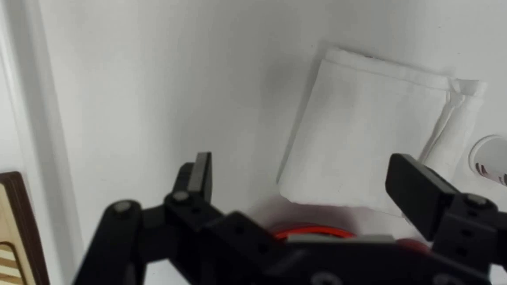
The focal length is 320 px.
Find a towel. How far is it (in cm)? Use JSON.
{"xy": [386, 108], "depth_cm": 32.3}
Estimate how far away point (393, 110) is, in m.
0.324
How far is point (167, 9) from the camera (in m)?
0.284
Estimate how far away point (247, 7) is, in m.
0.290
